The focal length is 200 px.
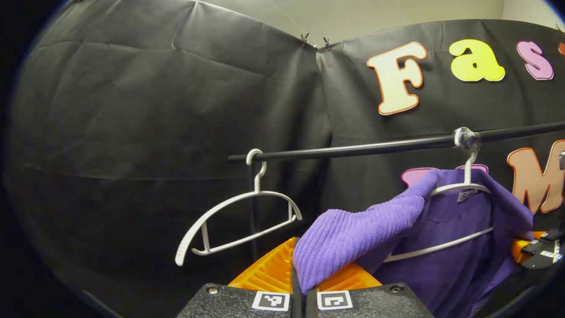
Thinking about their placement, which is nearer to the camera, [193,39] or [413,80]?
[193,39]

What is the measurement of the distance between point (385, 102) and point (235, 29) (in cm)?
66.9

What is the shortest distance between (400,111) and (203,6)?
0.876 metres

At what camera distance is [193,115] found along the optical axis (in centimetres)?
45.1

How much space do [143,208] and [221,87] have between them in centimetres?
41.1

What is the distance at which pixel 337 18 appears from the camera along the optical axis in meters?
0.960

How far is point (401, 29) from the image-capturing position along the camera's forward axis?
63.0 centimetres

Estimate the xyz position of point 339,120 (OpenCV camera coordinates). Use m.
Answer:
(0.249, -0.192, 0.841)

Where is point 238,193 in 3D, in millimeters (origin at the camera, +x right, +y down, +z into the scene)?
(-117, 104, 510)

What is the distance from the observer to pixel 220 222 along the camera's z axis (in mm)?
468

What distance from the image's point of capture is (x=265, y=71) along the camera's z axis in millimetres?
667

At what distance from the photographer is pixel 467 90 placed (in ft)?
1.430

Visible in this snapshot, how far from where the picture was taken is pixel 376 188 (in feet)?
2.218

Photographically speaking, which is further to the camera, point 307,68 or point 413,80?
point 307,68

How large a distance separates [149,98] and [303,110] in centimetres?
57.0

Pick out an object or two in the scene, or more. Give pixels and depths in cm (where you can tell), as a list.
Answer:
- purple ribbed garment (443, 242)
- black rail (380, 146): 25.4 cm
- empty white hanger (239, 217)

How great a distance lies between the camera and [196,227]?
0.227 meters

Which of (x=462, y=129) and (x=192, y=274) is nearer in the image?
(x=462, y=129)
